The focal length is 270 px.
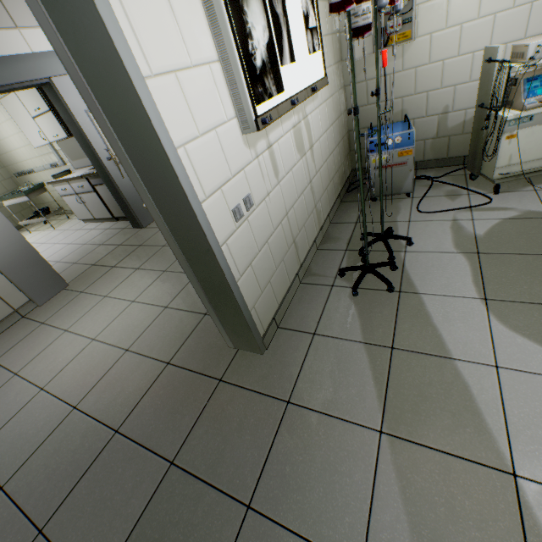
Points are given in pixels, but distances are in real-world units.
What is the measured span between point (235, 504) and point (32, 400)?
191cm

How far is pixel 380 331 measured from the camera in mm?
1767

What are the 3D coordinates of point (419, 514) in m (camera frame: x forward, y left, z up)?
(1.07, -0.59, -0.96)

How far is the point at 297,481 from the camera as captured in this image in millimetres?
1262

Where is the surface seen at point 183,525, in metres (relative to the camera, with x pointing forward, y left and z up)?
(1.25, 0.40, -1.17)

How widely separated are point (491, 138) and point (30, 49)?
5.05m

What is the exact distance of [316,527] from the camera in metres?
1.12

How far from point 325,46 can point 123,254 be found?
3.53 meters

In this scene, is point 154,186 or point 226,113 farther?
point 226,113

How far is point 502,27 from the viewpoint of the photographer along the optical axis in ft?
8.11

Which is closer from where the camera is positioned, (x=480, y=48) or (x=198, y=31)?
(x=198, y=31)

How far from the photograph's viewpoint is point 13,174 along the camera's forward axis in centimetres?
678

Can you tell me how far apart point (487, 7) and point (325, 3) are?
56.8 inches

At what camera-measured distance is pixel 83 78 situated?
101cm

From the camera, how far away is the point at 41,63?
3148mm

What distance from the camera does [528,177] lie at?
2.68 metres

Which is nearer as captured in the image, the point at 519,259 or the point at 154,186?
the point at 154,186

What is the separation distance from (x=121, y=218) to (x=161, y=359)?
3.98 m

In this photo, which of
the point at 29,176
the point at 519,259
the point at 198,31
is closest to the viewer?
the point at 198,31

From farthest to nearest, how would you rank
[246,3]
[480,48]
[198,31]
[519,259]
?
[480,48]
[519,259]
[246,3]
[198,31]

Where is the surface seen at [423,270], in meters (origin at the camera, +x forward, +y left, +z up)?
(2.08, -1.18, 0.00)

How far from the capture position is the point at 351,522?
1.11 metres

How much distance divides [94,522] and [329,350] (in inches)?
59.9
